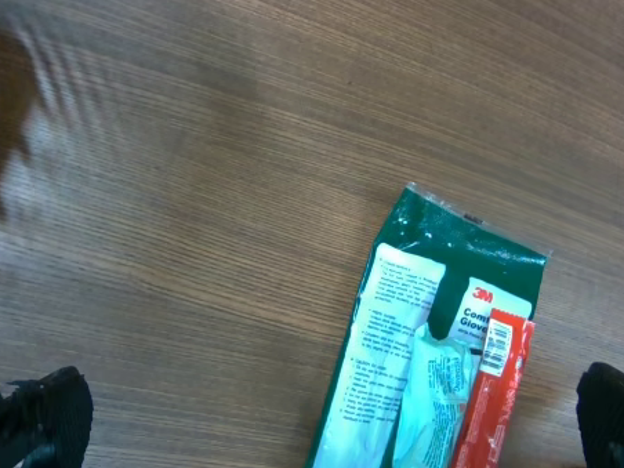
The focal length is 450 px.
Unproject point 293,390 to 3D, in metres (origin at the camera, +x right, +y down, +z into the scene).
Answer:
(-0.012, 0.102, 0.294)

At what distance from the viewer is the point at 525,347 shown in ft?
0.900

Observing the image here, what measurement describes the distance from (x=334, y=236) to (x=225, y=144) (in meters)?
0.094

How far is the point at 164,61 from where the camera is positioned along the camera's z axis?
0.291m

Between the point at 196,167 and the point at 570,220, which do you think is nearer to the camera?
the point at 196,167

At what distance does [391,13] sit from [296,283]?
0.209 meters

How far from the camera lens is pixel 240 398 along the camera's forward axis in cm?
28.6

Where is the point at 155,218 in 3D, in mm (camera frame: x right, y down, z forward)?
(-96, -9, 283)

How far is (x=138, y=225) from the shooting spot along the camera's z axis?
281 mm

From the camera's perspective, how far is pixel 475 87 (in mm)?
336

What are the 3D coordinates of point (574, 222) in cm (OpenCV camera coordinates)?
(21.3, -0.9, 34.7)

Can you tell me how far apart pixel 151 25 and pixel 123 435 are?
0.252 metres

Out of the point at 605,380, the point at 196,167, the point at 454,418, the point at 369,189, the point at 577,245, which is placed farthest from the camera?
the point at 577,245

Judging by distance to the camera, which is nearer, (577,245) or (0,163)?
(0,163)

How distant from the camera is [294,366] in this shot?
0.295m

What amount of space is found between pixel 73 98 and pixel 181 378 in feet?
0.595

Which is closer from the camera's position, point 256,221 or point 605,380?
point 605,380

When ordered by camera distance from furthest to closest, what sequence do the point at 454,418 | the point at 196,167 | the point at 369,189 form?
the point at 369,189
the point at 196,167
the point at 454,418

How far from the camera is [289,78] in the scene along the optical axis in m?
0.306

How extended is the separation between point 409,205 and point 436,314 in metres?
0.077

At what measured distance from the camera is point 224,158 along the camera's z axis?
0.966 ft

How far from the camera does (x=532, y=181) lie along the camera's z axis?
1.120 ft

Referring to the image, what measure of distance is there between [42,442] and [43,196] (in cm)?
22.8
